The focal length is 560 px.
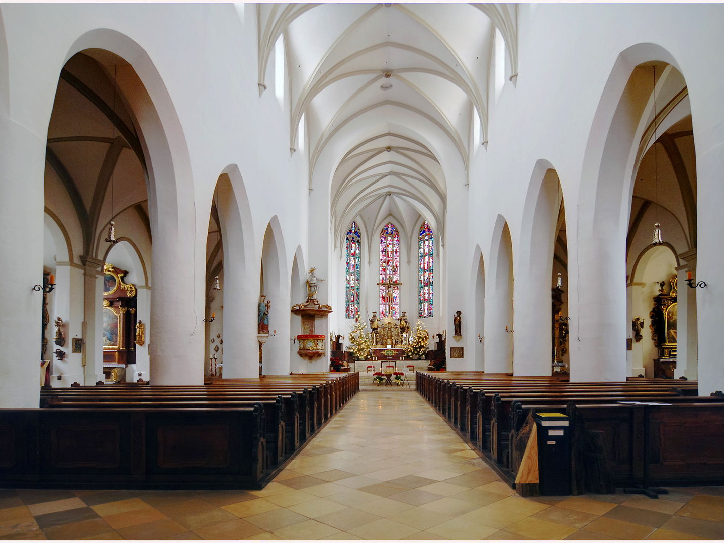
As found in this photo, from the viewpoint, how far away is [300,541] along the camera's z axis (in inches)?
136

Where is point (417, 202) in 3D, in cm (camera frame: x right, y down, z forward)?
(325, -401, 3281)

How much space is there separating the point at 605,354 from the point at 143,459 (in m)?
6.69

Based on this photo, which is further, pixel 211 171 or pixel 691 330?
pixel 691 330

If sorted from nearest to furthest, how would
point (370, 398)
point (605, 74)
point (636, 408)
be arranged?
1. point (636, 408)
2. point (605, 74)
3. point (370, 398)

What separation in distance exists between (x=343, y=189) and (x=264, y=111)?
14.3 meters

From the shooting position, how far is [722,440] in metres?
4.52

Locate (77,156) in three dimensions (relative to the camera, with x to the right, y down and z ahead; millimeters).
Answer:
(-6281, -2551, 12598)

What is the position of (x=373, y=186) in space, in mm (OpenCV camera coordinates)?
(655, -4644, 30868)

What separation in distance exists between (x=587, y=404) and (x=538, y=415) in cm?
49

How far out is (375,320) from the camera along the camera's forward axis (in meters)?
33.4

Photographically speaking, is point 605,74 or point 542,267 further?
point 542,267

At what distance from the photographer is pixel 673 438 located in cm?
451

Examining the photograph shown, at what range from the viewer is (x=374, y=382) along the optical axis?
20401 mm

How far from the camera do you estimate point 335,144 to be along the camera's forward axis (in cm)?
2200

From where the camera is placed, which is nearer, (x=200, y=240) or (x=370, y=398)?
(x=200, y=240)

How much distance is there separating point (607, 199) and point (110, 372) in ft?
60.4

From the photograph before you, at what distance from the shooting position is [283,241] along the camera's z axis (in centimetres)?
1598

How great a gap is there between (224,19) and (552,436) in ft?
29.6

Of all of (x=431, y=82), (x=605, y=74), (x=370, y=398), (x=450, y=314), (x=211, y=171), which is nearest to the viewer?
(x=605, y=74)

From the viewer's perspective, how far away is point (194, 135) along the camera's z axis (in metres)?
8.65

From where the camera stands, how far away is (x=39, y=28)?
4.99 meters

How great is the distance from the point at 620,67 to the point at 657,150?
6669mm
